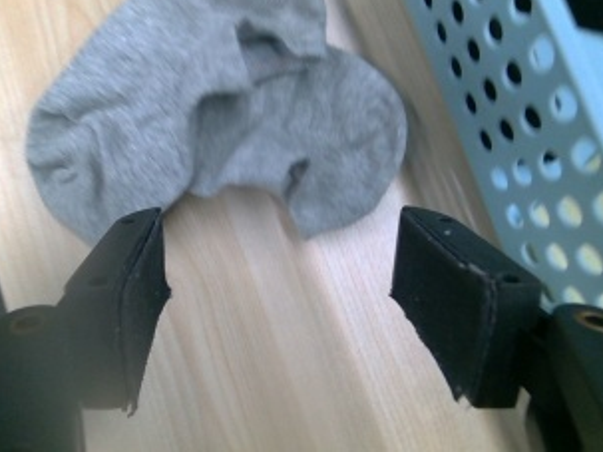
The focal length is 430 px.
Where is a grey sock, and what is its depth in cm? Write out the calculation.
Position in the image: (219, 102)
Edges: (33, 112), (399, 99)
Apparent size = sqrt((399 - 33)**2 + (112 - 99)**2) = 366 px
Actual size ~ 15.5 cm
Distance = focal length * actual size / apparent size = 430 * 15.5 / 366 = 18.2 cm
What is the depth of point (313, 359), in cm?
18.3
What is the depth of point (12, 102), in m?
0.199
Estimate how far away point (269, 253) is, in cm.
18.8
